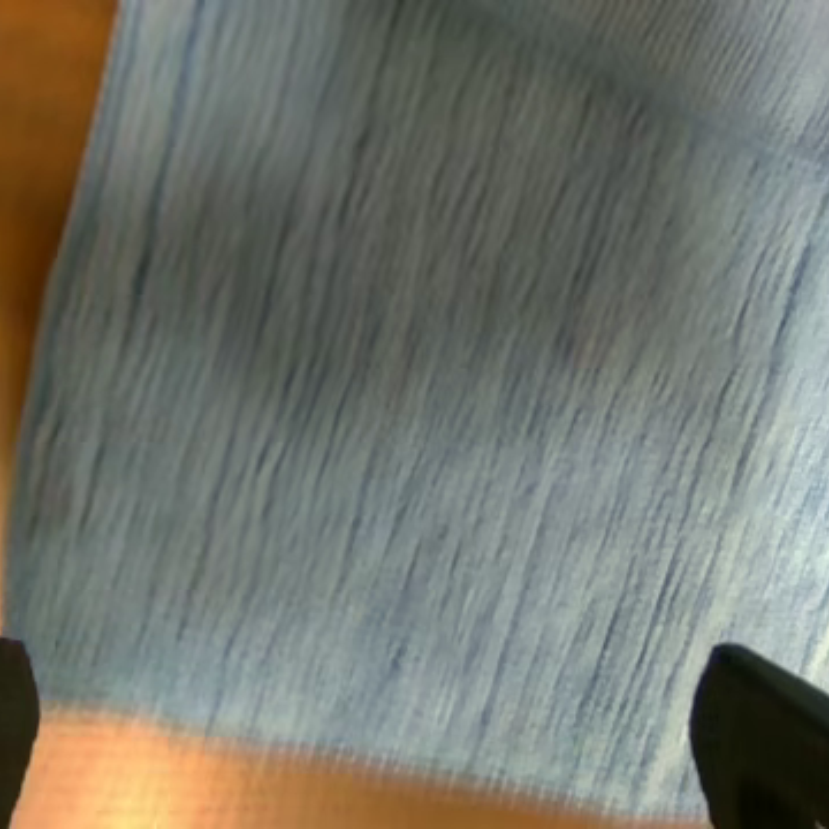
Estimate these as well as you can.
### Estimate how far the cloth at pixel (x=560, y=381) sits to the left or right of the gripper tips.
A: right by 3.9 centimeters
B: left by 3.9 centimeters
A

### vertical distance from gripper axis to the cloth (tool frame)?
up by 1.6 centimeters

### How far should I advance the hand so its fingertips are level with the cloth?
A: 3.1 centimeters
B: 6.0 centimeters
B

